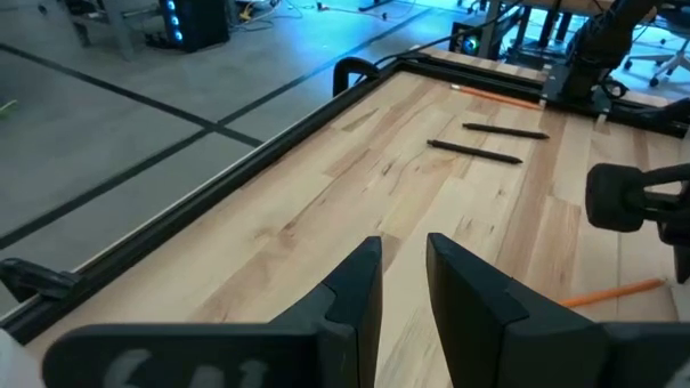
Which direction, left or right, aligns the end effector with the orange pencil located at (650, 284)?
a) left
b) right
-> b)
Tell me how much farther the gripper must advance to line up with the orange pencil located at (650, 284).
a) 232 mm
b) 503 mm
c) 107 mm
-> a)
